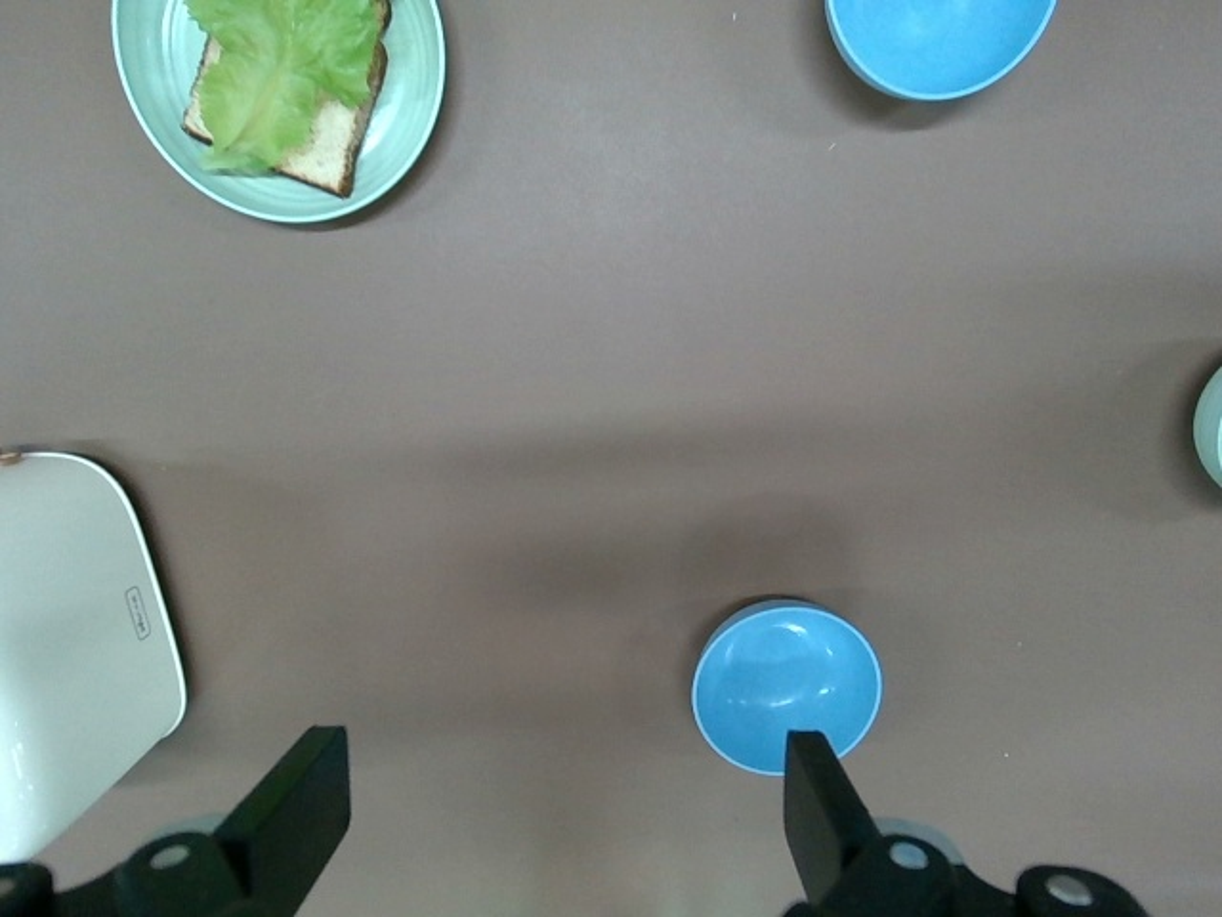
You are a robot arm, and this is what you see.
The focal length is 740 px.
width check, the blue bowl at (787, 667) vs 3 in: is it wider Yes
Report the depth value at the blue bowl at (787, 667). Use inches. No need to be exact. Approximately 22 in.
